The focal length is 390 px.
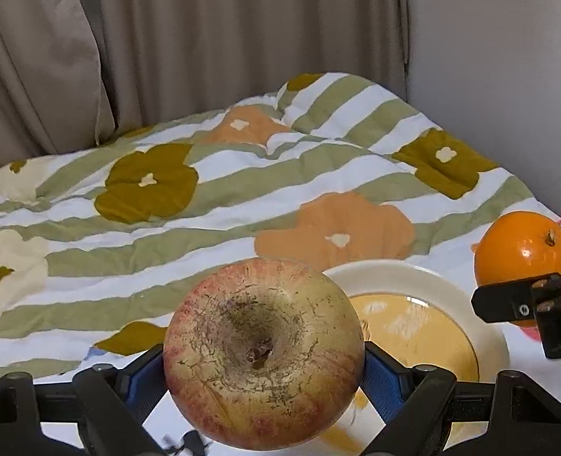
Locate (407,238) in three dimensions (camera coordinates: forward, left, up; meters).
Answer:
(0.681, -0.228, -0.016)

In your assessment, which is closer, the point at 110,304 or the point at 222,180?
the point at 110,304

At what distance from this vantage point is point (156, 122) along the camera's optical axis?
47.99 inches

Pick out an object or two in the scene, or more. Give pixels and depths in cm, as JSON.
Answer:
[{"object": "striped quilt", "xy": [144, 232], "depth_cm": 77.7}, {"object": "apple", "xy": [264, 354], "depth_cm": 11.5}, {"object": "orange", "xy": [525, 254], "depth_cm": 15.8}, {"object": "plate", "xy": [494, 355], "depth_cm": 27.4}]

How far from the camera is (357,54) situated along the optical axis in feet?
4.346

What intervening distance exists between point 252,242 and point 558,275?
604mm

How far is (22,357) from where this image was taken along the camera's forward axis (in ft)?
1.830

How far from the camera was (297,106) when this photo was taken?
111.3 cm

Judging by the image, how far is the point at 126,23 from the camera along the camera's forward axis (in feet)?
3.214

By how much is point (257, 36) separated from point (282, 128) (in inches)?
14.96

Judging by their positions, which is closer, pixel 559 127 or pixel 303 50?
pixel 559 127

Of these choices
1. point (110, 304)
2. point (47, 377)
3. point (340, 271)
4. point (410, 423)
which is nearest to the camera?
point (410, 423)

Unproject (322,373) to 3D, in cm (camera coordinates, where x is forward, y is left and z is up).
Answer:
(11.1, -1.3, -4.3)

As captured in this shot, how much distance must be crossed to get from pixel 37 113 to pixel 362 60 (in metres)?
1.125

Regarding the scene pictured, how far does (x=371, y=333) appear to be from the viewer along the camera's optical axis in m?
0.330

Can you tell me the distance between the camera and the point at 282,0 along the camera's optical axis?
3.696 ft

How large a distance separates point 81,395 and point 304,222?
67.3cm

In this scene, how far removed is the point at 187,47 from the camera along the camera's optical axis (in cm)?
112.6
